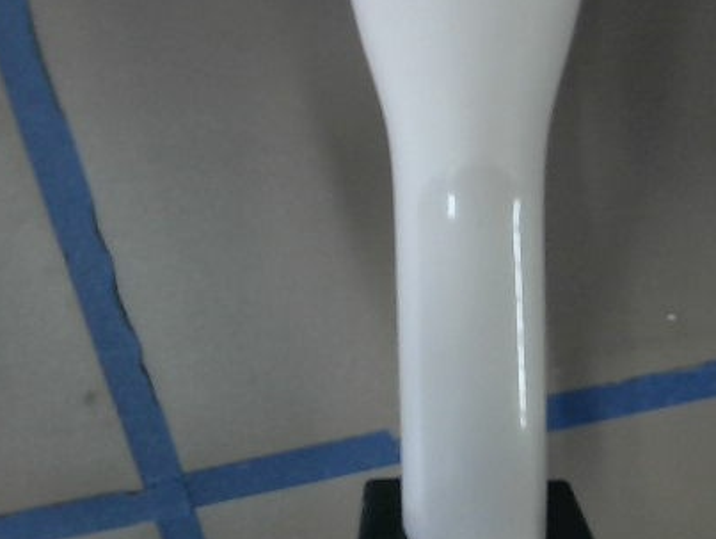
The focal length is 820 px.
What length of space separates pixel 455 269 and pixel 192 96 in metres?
0.079

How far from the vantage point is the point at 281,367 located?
0.191 metres

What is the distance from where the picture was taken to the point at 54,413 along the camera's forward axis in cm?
19.4

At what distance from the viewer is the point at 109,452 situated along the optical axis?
19.8 cm

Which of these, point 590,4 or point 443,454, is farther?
point 590,4

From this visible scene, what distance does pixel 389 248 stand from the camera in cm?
18.1

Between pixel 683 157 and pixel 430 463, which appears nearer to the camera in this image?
pixel 430 463

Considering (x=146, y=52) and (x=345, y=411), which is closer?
(x=146, y=52)

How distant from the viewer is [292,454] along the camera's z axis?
0.651 feet

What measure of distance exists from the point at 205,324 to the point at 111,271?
23mm

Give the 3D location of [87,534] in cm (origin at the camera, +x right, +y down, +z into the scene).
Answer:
(-6.4, 6.3, 20.5)

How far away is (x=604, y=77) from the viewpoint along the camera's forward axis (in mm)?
168

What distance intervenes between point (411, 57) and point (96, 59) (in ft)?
0.263

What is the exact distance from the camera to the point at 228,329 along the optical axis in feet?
0.615

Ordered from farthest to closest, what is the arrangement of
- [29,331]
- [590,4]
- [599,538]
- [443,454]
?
[599,538] > [29,331] > [590,4] > [443,454]

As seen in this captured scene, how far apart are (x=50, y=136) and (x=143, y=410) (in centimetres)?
6.5

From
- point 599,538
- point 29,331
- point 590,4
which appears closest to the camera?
point 590,4

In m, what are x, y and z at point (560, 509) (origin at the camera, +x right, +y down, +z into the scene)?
(0.035, 0.042, 0.143)

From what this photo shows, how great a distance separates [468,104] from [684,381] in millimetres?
112

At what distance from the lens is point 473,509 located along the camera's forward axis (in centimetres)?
12.3

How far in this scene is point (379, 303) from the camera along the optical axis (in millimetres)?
185

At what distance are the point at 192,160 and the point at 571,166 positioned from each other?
3.18 inches

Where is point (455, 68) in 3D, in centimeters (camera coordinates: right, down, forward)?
(1.4, -2.8, 11.3)
